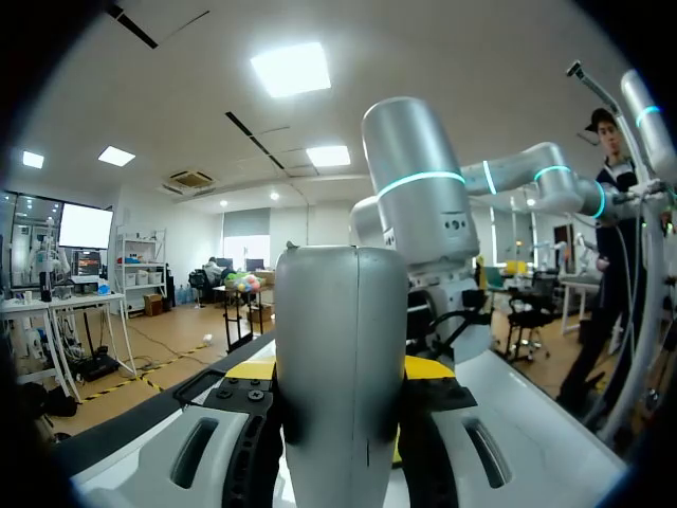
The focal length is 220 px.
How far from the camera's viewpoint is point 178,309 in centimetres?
371.9

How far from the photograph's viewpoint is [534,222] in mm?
3938

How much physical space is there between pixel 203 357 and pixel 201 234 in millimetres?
4009

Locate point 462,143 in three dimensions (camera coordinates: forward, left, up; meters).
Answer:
(2.472, -1.643, 1.640)

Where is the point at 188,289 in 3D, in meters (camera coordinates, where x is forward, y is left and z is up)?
(4.417, 3.715, -0.661)

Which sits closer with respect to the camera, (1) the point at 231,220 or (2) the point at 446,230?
(2) the point at 446,230

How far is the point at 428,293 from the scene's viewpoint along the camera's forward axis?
18.6 cm

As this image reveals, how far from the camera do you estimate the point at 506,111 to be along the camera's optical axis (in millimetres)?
1549

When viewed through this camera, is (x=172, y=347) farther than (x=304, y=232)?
No

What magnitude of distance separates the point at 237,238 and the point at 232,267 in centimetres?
76.0

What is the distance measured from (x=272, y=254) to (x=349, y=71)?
167.90 inches

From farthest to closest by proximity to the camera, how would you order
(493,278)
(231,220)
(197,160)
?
(231,220) → (197,160) → (493,278)

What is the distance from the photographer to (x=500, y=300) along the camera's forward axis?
3471 millimetres

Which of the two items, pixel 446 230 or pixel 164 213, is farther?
pixel 164 213

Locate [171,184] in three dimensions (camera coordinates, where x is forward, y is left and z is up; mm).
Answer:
(3229, 3356, 1507)

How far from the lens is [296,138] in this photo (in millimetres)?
2580

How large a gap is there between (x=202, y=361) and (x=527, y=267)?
5.82 meters

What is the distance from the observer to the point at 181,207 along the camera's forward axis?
4160 mm

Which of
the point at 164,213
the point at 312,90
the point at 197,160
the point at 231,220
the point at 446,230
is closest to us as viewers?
the point at 446,230

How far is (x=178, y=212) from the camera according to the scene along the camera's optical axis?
4.09 metres

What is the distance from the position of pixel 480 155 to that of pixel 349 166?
86.45 inches

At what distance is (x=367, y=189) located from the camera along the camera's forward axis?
4.50 m

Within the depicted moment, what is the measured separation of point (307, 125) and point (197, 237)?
4.13 meters
